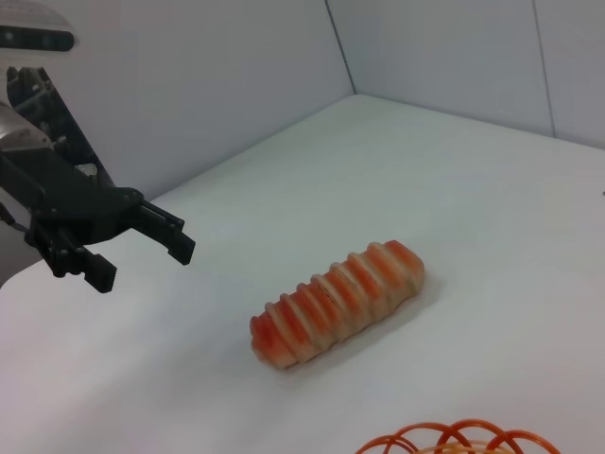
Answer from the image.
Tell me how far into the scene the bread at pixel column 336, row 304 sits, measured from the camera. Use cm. 42.7 cm
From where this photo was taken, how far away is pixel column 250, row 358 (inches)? 18.1 in
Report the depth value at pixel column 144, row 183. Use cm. 84.5 cm
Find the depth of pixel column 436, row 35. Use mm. 664 mm
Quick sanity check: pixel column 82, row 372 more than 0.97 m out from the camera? no
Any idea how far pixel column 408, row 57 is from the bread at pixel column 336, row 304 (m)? 0.430 m
